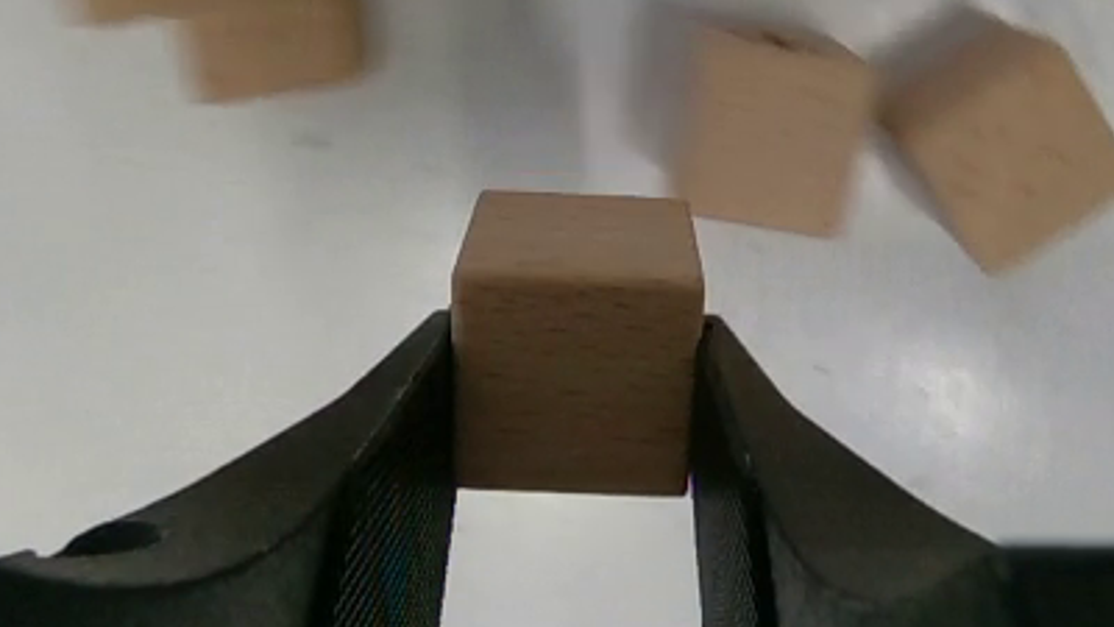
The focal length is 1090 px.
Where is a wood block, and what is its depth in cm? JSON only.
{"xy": [781, 98], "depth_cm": 18.9}
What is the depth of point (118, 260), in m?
0.230
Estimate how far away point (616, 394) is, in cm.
13.0
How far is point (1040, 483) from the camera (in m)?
0.237
